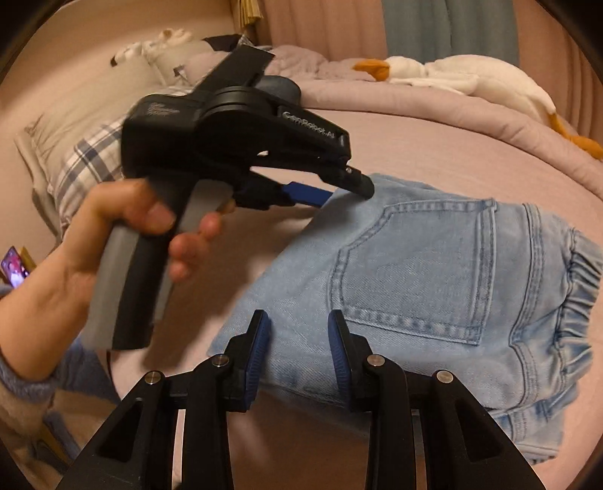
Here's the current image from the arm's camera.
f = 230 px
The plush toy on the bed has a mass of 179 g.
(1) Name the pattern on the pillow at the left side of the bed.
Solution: Plaid checks
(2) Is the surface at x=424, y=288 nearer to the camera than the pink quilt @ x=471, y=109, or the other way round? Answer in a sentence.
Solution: Comparing how far the pink quilt @ x=471, y=109 and the surface at x=424, y=288 are from the camera, the nearer is the surface at x=424, y=288.
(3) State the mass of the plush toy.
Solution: The plush toy has a mass of 179 g.
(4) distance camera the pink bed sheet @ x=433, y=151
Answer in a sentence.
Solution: The depth at the pink bed sheet @ x=433, y=151 is 292 mm.
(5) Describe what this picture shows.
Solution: A hand holds a black and grey gripper tool against light blue denim clothing on a pink bed, with pillows and a white and orange plush toy behind and another gripper's black jaws in the foreground.
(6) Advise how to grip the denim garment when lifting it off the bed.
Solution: Pinch a thick fold of the fabric firmly and lift slowly so it doesn't slip or snag.
